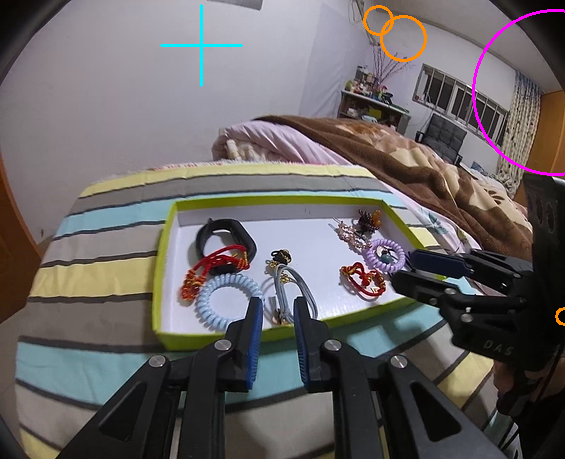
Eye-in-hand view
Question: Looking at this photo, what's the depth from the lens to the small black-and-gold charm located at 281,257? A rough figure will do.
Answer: 8 inches.

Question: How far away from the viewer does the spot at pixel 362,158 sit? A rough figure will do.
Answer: 24 inches.

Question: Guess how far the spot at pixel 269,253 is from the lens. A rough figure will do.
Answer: 9 inches.

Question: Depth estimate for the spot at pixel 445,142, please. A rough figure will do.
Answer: 63 inches.

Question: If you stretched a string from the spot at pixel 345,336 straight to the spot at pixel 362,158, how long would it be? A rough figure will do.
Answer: 23 inches.

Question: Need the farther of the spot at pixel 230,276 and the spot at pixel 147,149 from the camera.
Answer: The spot at pixel 147,149.

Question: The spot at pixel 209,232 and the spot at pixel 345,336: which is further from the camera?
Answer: The spot at pixel 209,232.

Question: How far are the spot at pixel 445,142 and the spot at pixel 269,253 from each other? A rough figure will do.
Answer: 98 inches.

